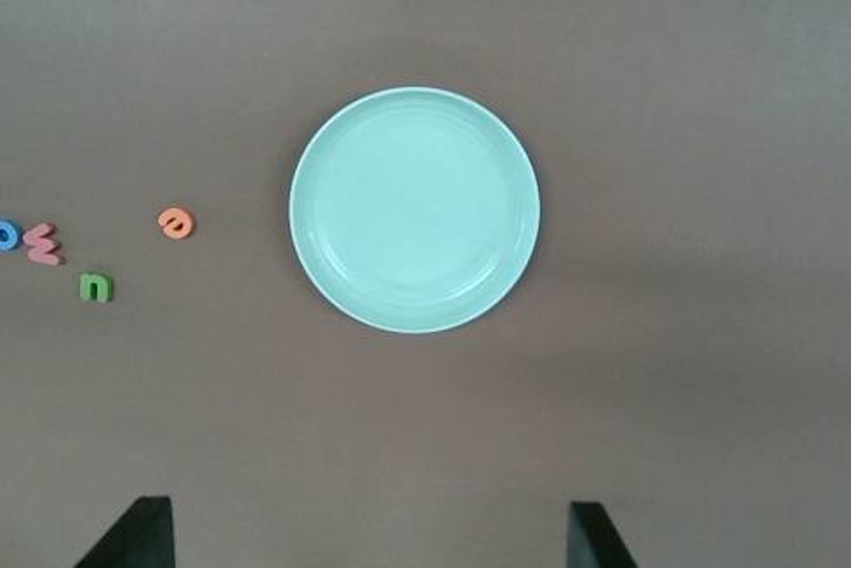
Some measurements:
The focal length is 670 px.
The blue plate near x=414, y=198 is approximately 19.8 cm in width.
